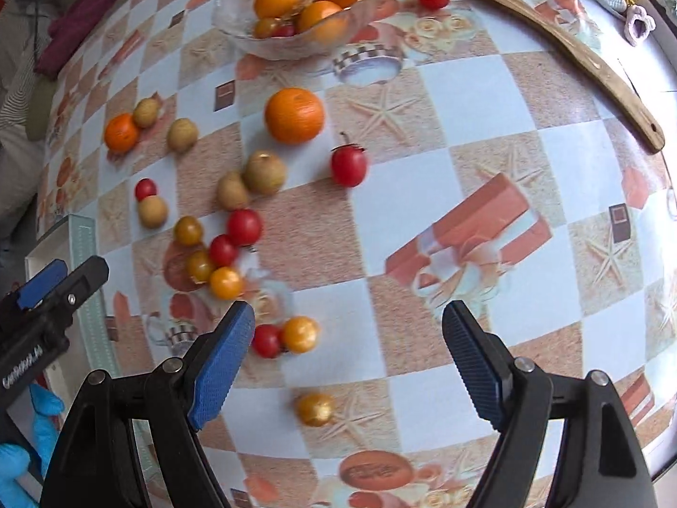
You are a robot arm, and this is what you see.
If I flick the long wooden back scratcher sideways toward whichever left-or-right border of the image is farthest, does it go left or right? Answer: Left.
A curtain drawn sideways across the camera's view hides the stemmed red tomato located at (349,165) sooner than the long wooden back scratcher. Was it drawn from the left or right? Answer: Left.
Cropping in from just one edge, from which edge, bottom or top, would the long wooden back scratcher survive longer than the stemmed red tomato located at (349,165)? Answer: Bottom.
